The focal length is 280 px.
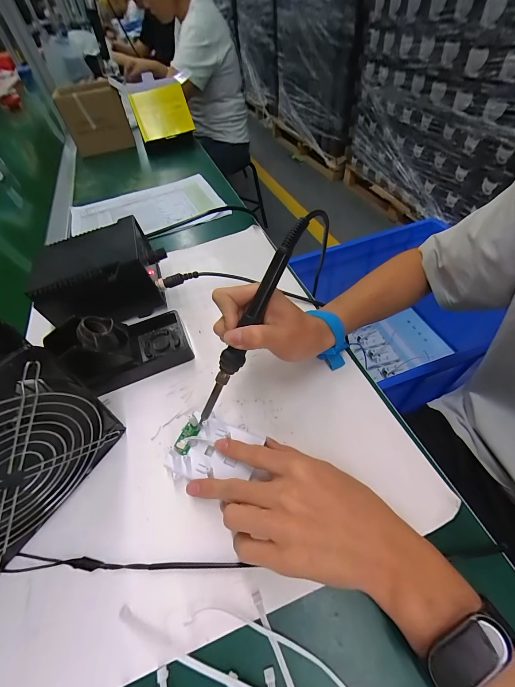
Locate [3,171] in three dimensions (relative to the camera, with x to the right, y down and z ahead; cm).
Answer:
(-66.6, -45.0, 73.1)

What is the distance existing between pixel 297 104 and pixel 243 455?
7.488 feet

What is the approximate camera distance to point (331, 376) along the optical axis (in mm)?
320

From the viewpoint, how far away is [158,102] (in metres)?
0.662

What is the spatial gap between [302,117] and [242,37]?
0.533 m

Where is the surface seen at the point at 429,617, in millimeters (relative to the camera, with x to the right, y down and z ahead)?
(102, 162, 165)

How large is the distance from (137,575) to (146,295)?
293 millimetres

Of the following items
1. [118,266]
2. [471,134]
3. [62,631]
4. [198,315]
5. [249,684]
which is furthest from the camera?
[471,134]

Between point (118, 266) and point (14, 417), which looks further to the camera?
point (118, 266)

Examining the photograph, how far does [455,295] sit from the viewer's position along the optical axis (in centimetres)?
34.7

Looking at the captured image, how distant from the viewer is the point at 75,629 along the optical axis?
7.91 inches

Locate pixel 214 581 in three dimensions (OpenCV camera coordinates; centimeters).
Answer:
(-3.3, 18.4, 21.5)

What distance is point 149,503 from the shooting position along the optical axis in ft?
0.831

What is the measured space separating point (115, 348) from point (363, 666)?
0.329 metres

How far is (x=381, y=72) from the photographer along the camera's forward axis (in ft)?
3.934

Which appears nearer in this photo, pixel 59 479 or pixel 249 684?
pixel 249 684

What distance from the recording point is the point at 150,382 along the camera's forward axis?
0.332m

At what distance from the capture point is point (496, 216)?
0.285m

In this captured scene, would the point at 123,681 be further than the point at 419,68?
No

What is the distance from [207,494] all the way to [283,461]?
3.00 inches

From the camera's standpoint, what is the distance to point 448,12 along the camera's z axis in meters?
0.891

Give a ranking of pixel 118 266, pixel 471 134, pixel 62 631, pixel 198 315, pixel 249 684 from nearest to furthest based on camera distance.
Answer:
pixel 249 684 → pixel 62 631 → pixel 118 266 → pixel 198 315 → pixel 471 134

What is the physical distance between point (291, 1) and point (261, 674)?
2.308 metres
